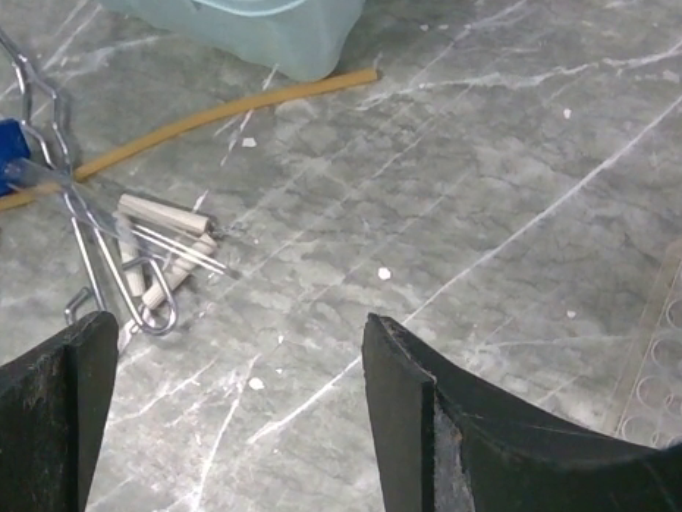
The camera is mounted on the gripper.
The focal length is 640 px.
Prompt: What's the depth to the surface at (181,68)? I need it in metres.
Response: 0.392 metres

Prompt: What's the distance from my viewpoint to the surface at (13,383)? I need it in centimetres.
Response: 9.3 centimetres

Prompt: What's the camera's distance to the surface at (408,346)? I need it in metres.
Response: 0.120 metres

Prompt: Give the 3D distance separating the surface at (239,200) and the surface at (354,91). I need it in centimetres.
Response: 9.2 centimetres

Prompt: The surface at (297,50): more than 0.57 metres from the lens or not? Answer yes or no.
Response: no

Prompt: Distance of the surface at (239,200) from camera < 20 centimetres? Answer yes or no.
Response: no

